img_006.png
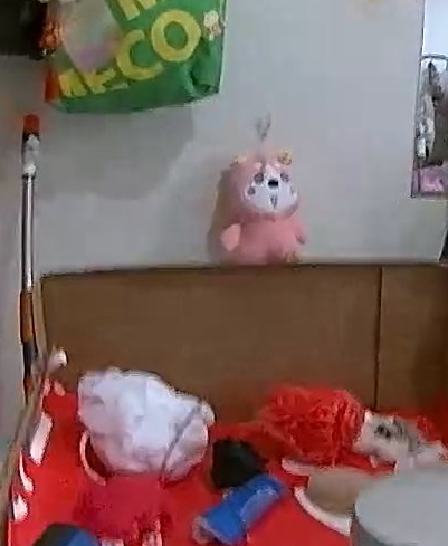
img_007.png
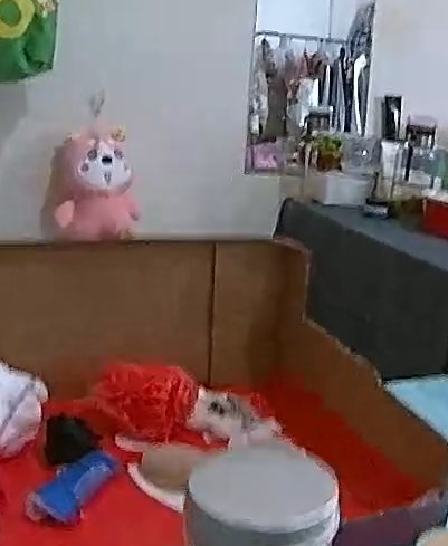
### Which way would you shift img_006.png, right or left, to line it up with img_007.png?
Left.

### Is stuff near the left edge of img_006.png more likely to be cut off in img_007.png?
Yes.

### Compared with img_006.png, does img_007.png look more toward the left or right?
Right.

